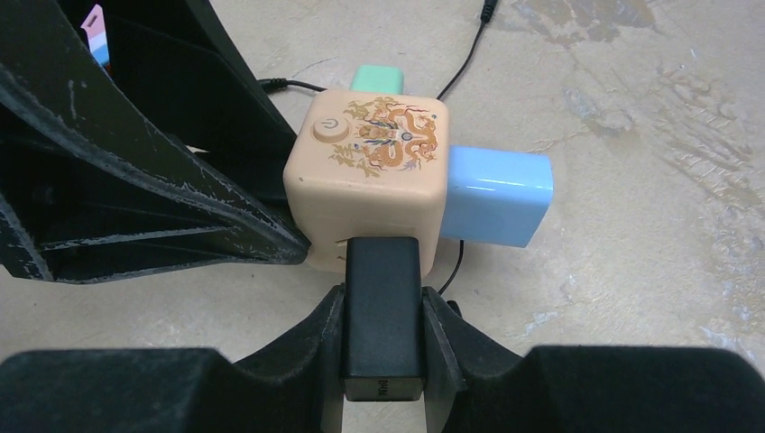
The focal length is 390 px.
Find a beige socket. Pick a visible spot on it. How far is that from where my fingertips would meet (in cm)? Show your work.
Where the fingertips would meet: at (384, 291), depth ≈ 14.8 cm
Beige socket: at (367, 164), depth ≈ 13.2 cm
Forward = object depth − fingertip depth = 13.2 − 14.8 = -1.6 cm
Right of the fingertips ≈ -0.6 cm
Down from the fingertips ≈ -4.6 cm
Total distance = √(forward² + right² + down²) = √((-1.6)² + (-0.6)² + (-4.6)²) = 4.9 cm
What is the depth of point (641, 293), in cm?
21.0
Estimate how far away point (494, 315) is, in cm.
21.0
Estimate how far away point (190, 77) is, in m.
0.130
